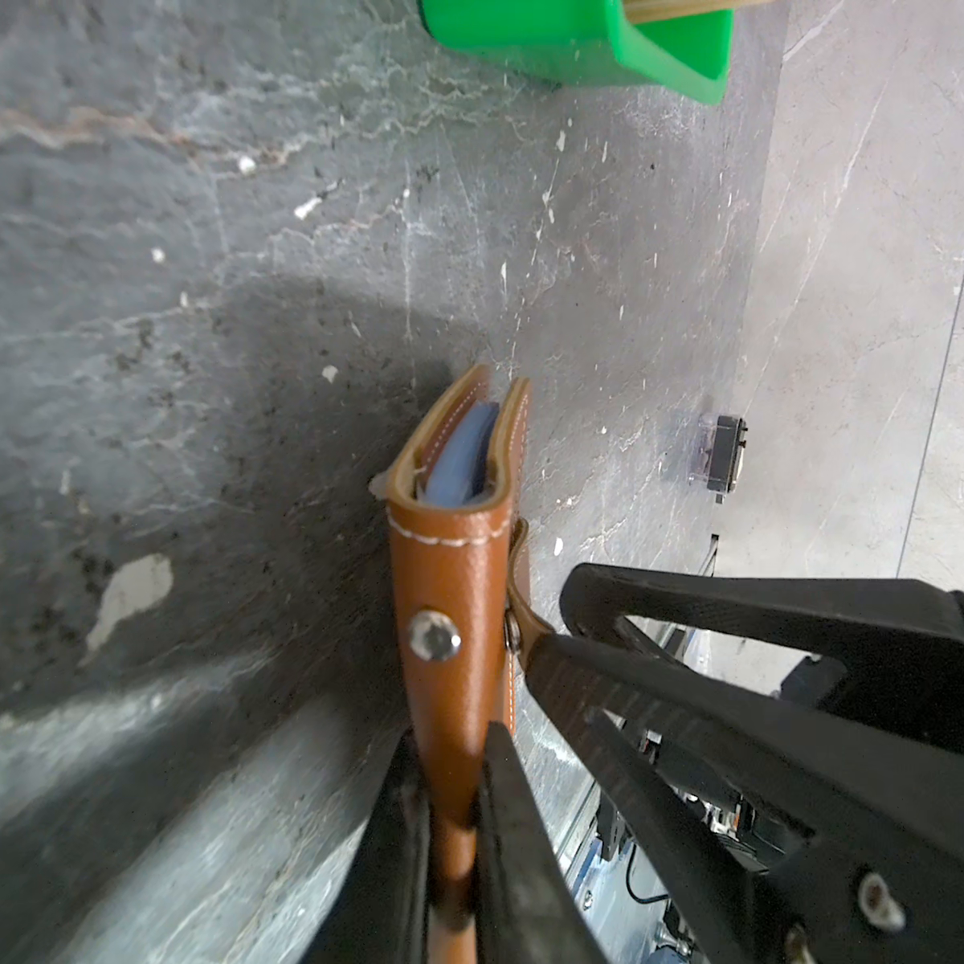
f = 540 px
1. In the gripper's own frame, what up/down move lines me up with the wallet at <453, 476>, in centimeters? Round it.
You'd move 5 cm up.
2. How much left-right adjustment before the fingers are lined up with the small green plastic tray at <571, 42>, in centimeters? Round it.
2 cm to the right, approximately.
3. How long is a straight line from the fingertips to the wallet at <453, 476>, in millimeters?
roughly 49 mm
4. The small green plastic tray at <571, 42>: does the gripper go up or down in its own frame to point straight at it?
It's up in the gripper's frame.
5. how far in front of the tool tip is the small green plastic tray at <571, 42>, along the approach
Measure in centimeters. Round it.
Approx. 5 cm.
